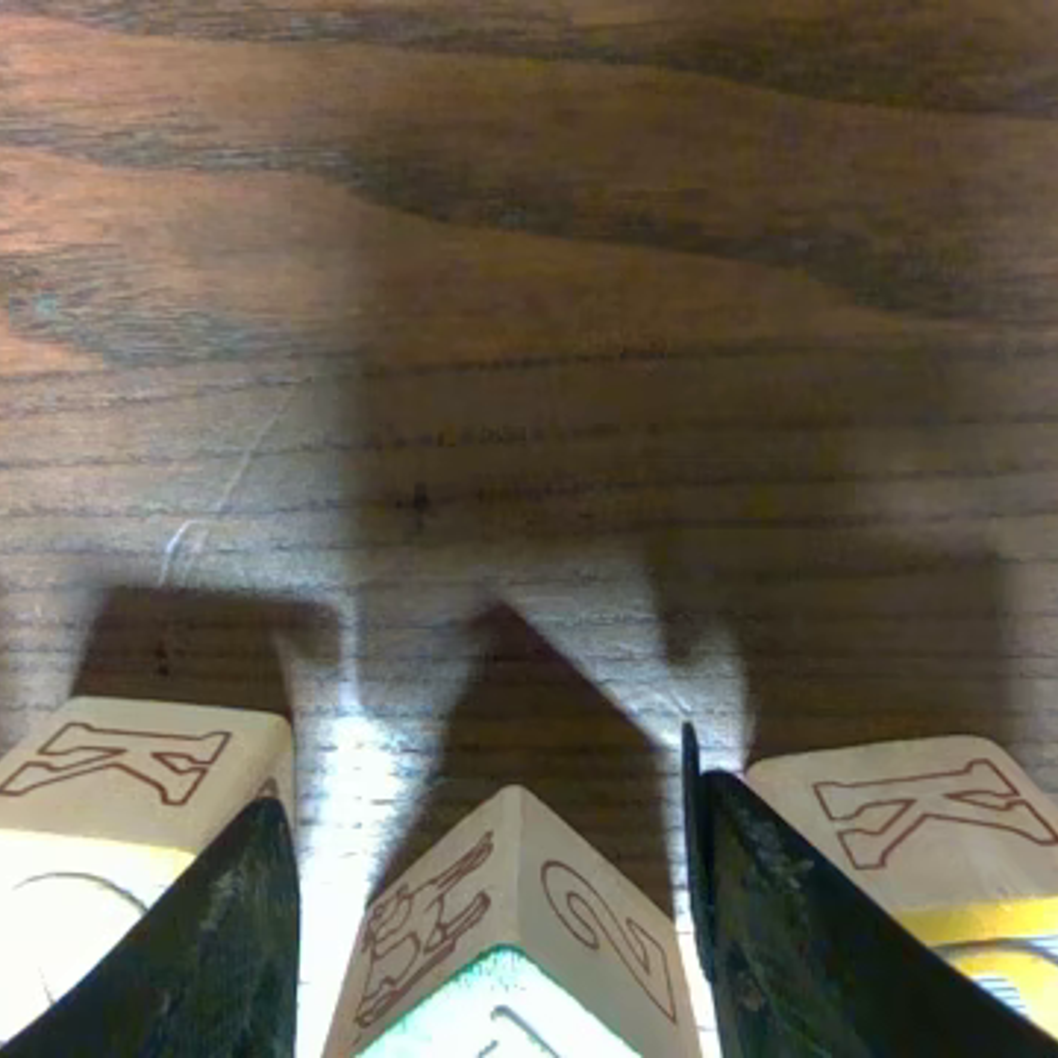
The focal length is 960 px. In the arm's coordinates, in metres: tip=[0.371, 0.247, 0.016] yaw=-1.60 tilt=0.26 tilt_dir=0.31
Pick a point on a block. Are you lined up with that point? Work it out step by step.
Block: at (515, 959)
Spot straight below the gripper: (468, 874)
Error right in the picture ≈ 0.005 m
Error up in the picture ≈ -0.004 m
Picture right, in the arm's axes = (cos(yaw), sin(yaw)) = (cos(-1.60), sin(-1.60)) = (-0.029, -1.000)
Picture up, in the arm's axes = (-sin(yaw), cos(yaw)) = (1.000, -0.029)
Move = error right * picture right + error up * picture up = 0.005 * (-0.029, -1.000) + (-0.004) * (1.000, -0.029) = (-0.004, -0.005) m
Goal = tip + move = (0.371, 0.247) + (-0.004, -0.005) = (0.367, 0.242) m
Length of the move = sqrt((-0.004)^2 + (-0.005)^2) = 0.006 m
Lined up (within 0.02 m)? 0.006 < 0.02, so yes
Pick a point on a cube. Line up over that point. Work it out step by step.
Cube: at (72, 836)
Spot straight below the gripper: (468, 874)
Error right in the picture ≈ -0.037 m
Error up in the picture ≈ 0.006 m
Picture right, in the arm's axes = (cos(yaw), sin(yaw)) = (cos(-1.60), sin(-1.60)) = (-0.029, -1.000)
Picture up, in the arm's axes = (-sin(yaw), cos(yaw)) = (1.000, -0.029)
Move = error right * picture right + error up * picture up = -0.037 * (-0.029, -1.000) + 0.006 * (1.000, -0.029) = (0.007, 0.037) m
Goal = tip + move = (0.371, 0.247) + (0.007, 0.037) = (0.378, 0.284) m
Length of the move = sqrt(0.007^2 + 0.037^2) = 0.038 m
Lined up to begin with (within 0.02 m)? 0.038 >= 0.02, so no
